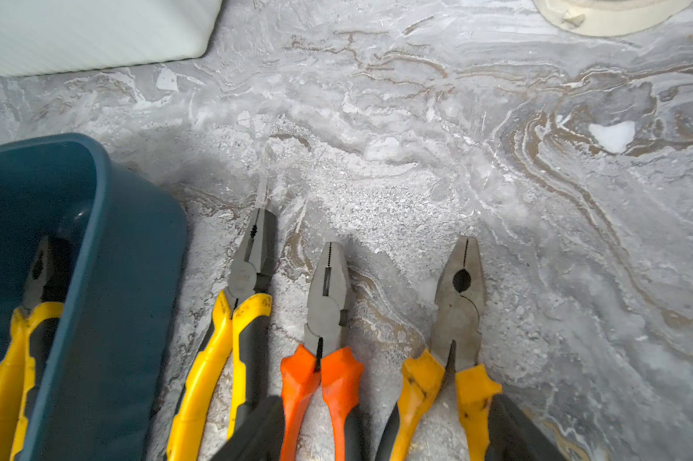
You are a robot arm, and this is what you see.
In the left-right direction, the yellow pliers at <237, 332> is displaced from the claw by 89 millimetres left.
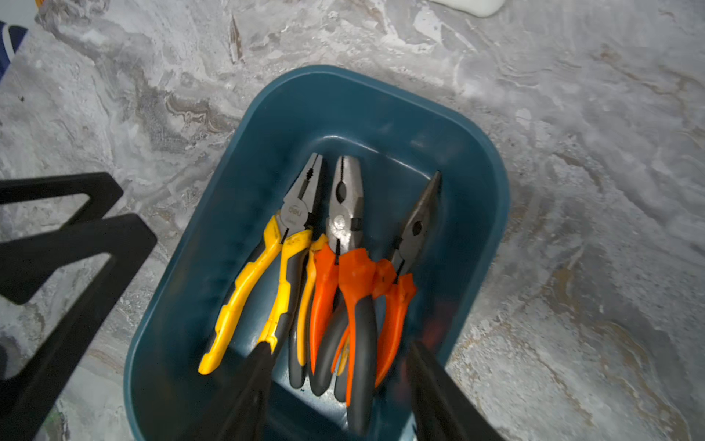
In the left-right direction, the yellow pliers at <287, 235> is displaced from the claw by 40 millimetres left.
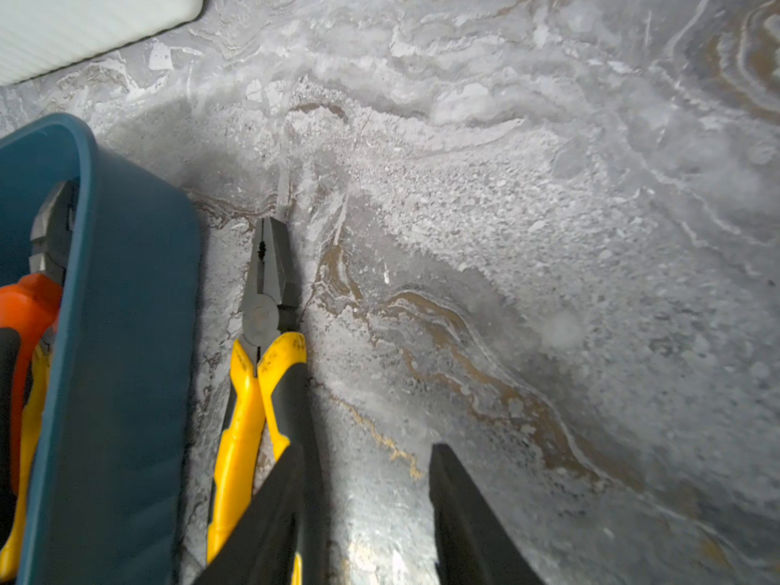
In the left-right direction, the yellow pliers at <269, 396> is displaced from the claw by 41 millimetres left.
